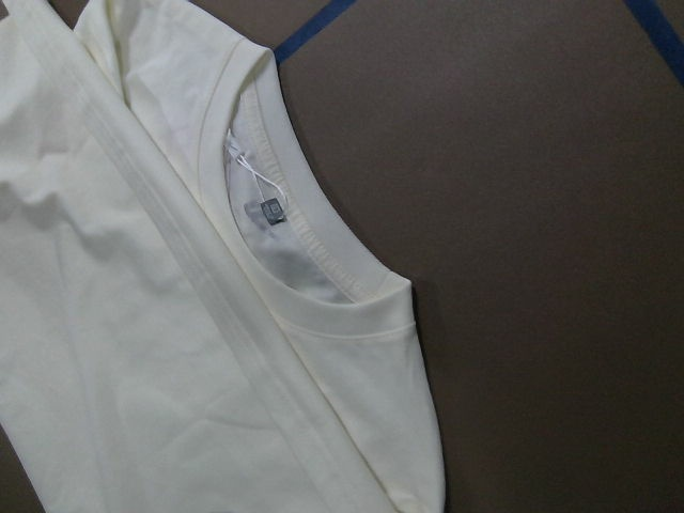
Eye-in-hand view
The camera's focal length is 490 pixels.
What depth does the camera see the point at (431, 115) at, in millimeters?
271 millimeters

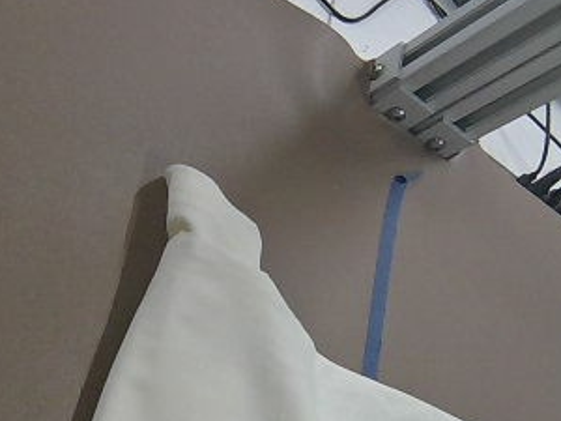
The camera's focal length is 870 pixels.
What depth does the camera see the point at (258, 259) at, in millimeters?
372 millimeters

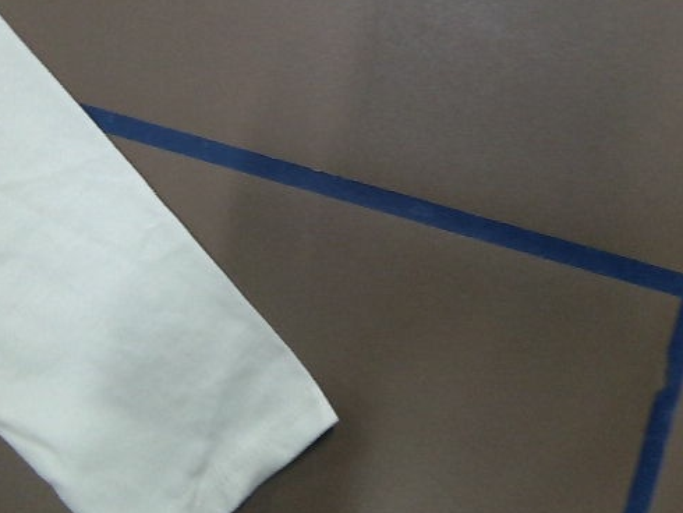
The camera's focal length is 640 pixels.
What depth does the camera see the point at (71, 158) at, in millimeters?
272 millimeters

